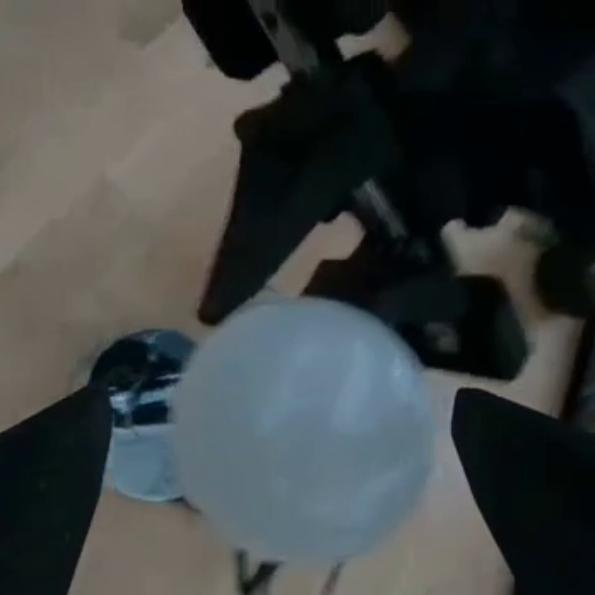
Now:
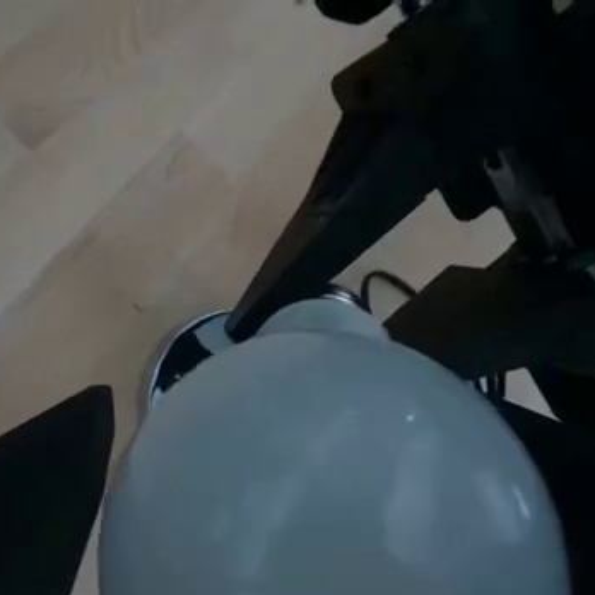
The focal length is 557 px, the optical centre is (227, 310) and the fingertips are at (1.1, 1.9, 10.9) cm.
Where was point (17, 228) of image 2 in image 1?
out of view
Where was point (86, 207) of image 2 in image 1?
[18, 238]
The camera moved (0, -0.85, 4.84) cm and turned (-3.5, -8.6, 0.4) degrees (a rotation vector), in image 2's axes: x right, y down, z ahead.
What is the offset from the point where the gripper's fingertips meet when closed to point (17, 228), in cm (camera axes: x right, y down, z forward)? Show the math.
In image 1: out of view, so can't triangulate
Depth ≈ 25.8 cm
Right of the camera = (x − centre x) × depth / focal length = (17 − 227) × 25.8 / 557 = -9.7 cm
Down from the camera = (y − centre y) × depth / focal length = (228 − 310) × 25.8 / 557 = -3.8 cm
Offset = (right, down, depth) − fingertips = (-9.7, -3.8, 25.8) − (1.1, 1.9, 10.9) = (-10.8, -5.7, 14.9) cm
If I closed now, would that point be between the fingertips? no
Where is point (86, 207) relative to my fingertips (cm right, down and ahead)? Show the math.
In image 1: (18, 238)
Lens distortion: small
Corrected for the turn = (18, 238) rotated by (3.5, 8.6, -0.4) degrees = (107, 208)
Disparity in x = 107 − 86 = 21 px
Pixels from centre = 107 − 227 = -120 px
Depth = (focal length × move right − pixels from centre × move ahead) / disparity = (557 × 0 − (-120) × 4.84) / 21 = (0 − (-580.8)) / 21 = 580.8 / 21 = 27.7 cm
Right of the camera = (x − centre x) × depth / focal length = (86 − 227) × 27.7 / 557 = -7.0 cm
Down from the camera = (y − centre y) × depth / focal length = (207 − 310) × 27.7 / 557 = -5.1 cm
Offset = (right, down, depth) − fingertips = (-7.0, -5.1, 27.7) − (1.1, 1.9, 10.9) = (-8.1, -7.0, 16.8) cm
If I closed now, would that point be between the fingertips? no
